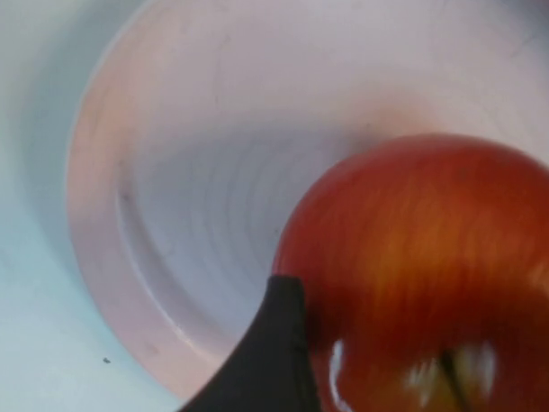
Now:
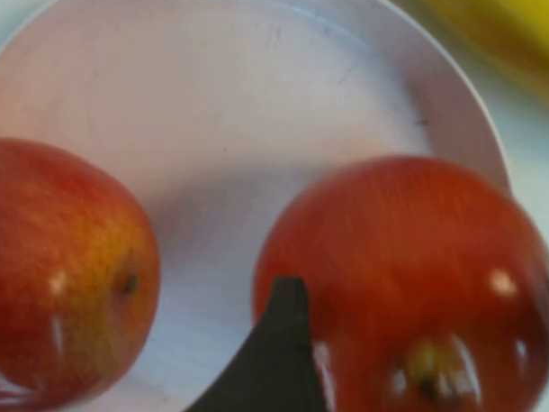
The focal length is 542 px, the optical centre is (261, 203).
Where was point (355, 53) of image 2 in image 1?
[534, 25]
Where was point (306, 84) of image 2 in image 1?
[470, 56]
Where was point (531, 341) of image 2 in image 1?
out of view
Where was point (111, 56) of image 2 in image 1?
[250, 17]
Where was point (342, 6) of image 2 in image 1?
out of view
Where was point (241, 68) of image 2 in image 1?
[397, 35]
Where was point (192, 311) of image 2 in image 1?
hidden
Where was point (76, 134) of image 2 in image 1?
[205, 101]
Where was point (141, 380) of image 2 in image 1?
hidden
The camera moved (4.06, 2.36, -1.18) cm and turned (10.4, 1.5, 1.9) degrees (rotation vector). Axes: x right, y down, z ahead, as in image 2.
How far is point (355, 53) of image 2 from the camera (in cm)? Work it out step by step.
In image 1: (534, 25)
Lens distortion: small
Without the rotation = (534, 25) rotated by (-10.4, -1.5, -1.9) degrees = (501, 122)
Shift in x = 501 - 355 = 146 px
Pixels from centre = 501 - 261 = 240 px
Depth = (focal length · move right - pixels from centre · move ahead) / shift = (542 · 4.06 - 240 · (-1.18)) / 146 = (2200.52 - (-283.2)) / 146 = 2483.72 / 146 = 17.0 cm
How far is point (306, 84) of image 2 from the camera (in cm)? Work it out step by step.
In image 1: (470, 56)
Lens distortion: small
Without the rotation = (470, 56) rotated by (-10.4, -1.5, -1.9) degrees = (444, 152)
Shift in x = 444 - 306 = 138 px
Pixels from centre = 444 - 261 = 183 px
Depth = (focal length · move right - pixels from centre · move ahead) / shift = (542 · 4.06 - 183 · (-1.18)) / 138 = (2200.52 - (-215.94)) / 138 = 2416.46 / 138 = 17.5 cm
